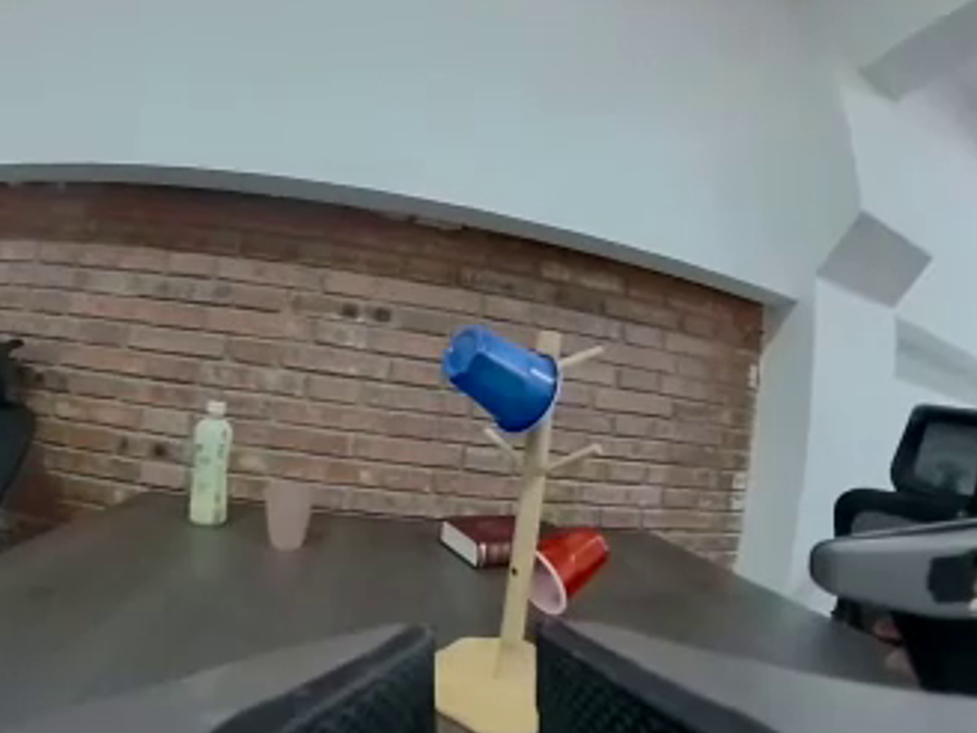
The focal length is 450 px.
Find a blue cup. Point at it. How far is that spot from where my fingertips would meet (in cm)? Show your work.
Where the fingertips would meet: pixel (509, 605), depth: about 11.0 cm
Blue cup: pixel (516, 382), depth: about 33.7 cm
Ahead = object depth - fingertip depth = 33.7 - 11.0 = 22.7 cm
Right of the fingertips: about 2.0 cm
Down from the fingertips: about -6.6 cm
Distance = sqrt(ahead^2 + right^2 + down^2) = sqrt(22.7^2 + 2.0^2 + (-6.6)^2) = 23.7 cm
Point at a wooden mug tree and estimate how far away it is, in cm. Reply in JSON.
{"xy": [484, 680], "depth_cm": 37.8}
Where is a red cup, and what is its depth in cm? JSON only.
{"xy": [570, 558], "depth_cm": 40.5}
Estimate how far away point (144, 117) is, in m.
0.720
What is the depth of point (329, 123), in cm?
80.8
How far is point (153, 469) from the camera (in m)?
0.855
